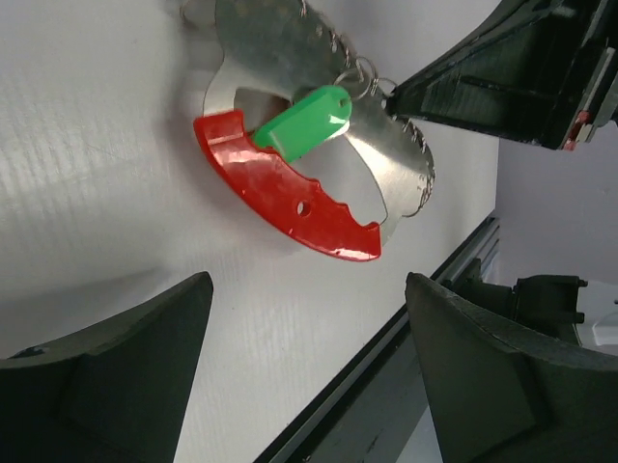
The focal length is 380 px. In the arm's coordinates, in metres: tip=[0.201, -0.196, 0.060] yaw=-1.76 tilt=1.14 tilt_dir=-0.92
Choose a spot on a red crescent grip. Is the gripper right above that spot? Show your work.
Red crescent grip: at (279, 189)
Where the gripper would land: (224, 266)
Offset right in the picture ≈ 0.005 m
Offset up in the picture ≈ 0.036 m
Picture right, in the arm's axes = (cos(yaw), sin(yaw)) = (cos(-1.76), sin(-1.76)) = (-0.188, -0.982)
Picture up, in the arm's axes = (-sin(yaw), cos(yaw)) = (0.982, -0.188)
Move = offset right · picture right + offset up · picture up = 0.005 · (-0.188, -0.982) + 0.036 · (0.982, -0.188) = (0.034, -0.012) m
Target = tip + move = (0.201, -0.196) + (0.034, -0.012) = (0.235, -0.208) m
Distance to move = √(0.034² + (-0.012)²) = 0.036 m
Lined up (within 0.02 m)? 0.036 ≥ 0.02, so no
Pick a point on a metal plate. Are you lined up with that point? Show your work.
Metal plate: at (279, 48)
Where the gripper would land: (224, 266)
Offset right in the picture ≈ 0.004 m
Offset up in the picture ≈ 0.090 m
Picture right, in the arm's axes = (cos(yaw), sin(yaw)) = (cos(-1.76), sin(-1.76)) = (-0.188, -0.982)
Picture up, in the arm's axes = (-sin(yaw), cos(yaw)) = (0.982, -0.188)
Move = offset right · picture right + offset up · picture up = 0.004 · (-0.188, -0.982) + 0.090 · (0.982, -0.188) = (0.088, -0.021) m
Target = tip + move = (0.201, -0.196) + (0.088, -0.021) = (0.289, -0.217) m
Distance to move = √(0.088² + (-0.021)²) = 0.090 m
Lined up (within 0.02 m)? 0.090 ≥ 0.02, so no
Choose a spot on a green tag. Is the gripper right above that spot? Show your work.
Green tag: at (305, 122)
Where the gripper would land: (224, 266)
Offset right in the picture ≈ 0.015 m
Offset up in the picture ≈ 0.063 m
Picture right, in the arm's axes = (cos(yaw), sin(yaw)) = (cos(-1.76), sin(-1.76)) = (-0.188, -0.982)
Picture up, in the arm's axes = (-sin(yaw), cos(yaw)) = (0.982, -0.188)
Move = offset right · picture right + offset up · picture up = 0.015 · (-0.188, -0.982) + 0.063 · (0.982, -0.188) = (0.059, -0.027) m
Target = tip + move = (0.201, -0.196) + (0.059, -0.027) = (0.260, -0.223) m
Distance to move = √(0.059² + (-0.027)²) = 0.065 m
Lined up (within 0.02 m)? 0.065 ≥ 0.02, so no
